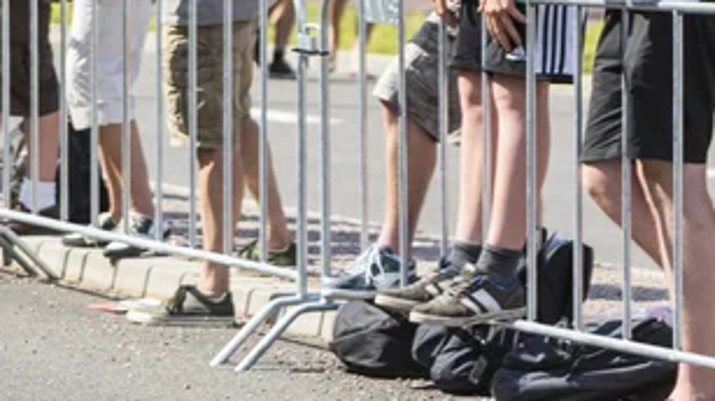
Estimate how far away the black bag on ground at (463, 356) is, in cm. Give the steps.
Edges: (411, 348), (511, 348)
Actual span: about 28.4 cm
Apparent span = 511 - 411 = 100 px
Focal length: about 2720 px
Distance = focal length * actual span / apparent span = 2720 * 28.4 / 100 = 772.5 cm
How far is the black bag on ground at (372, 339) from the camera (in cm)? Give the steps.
Edges: (329, 343), (413, 342)
Actual span: about 24.9 cm
Apparent span = sqrt((413 - 329)^2 + (343 - 342)^2) = 84 px
Distance = focal length * actual span / apparent span = 2720 * 24.9 / 84 = 806.3 cm
